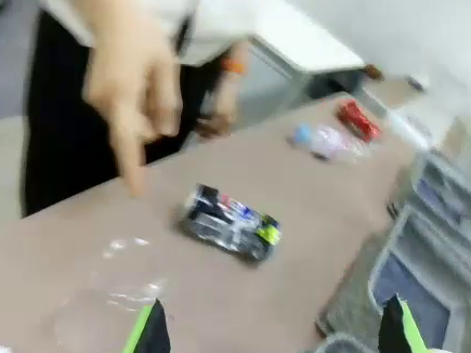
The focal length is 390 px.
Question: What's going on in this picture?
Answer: A person's hand points down over a tabletop where a dark can-like object lies on its side, with clear plastic, a red item and grey bins around it.

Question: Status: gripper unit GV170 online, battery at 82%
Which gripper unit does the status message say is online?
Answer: The gripper unit that is online is GV170.

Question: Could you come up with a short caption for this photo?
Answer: Hand reaching over a cluttered table

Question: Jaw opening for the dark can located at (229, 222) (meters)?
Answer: I'd estimate 0.06 m.

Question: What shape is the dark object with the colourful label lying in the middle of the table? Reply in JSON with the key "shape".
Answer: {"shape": "cylinder"}

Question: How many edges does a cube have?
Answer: 12 edges

